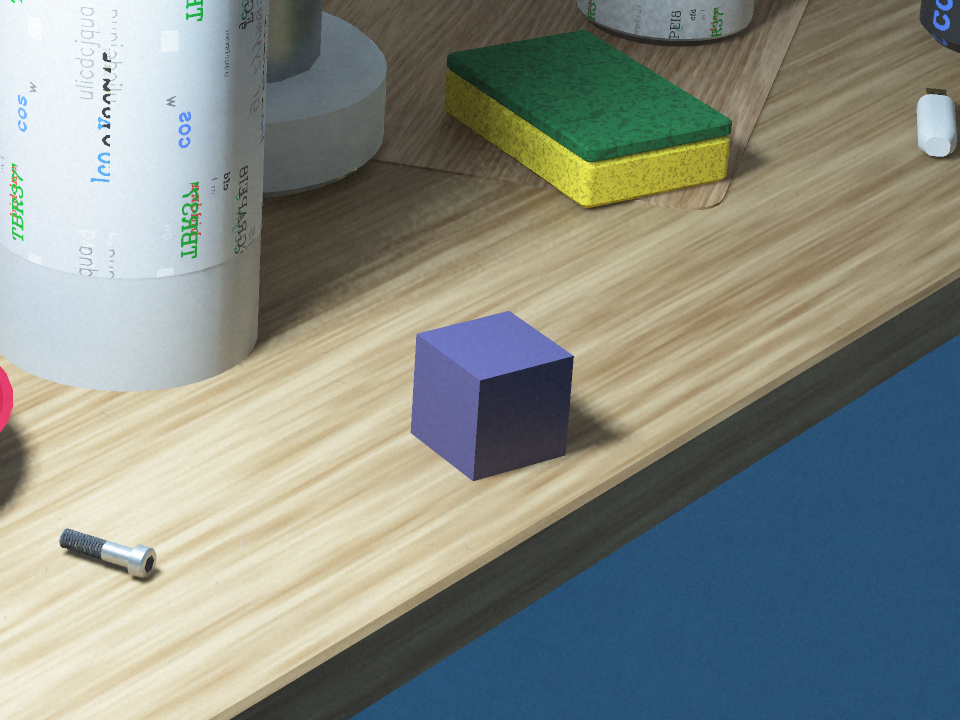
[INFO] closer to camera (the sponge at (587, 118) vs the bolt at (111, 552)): the bolt
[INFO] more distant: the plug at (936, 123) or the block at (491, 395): the plug
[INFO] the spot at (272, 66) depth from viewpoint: 116.2 centimeters
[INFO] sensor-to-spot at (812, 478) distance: 294.8 centimeters
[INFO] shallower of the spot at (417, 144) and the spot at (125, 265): the spot at (125, 265)
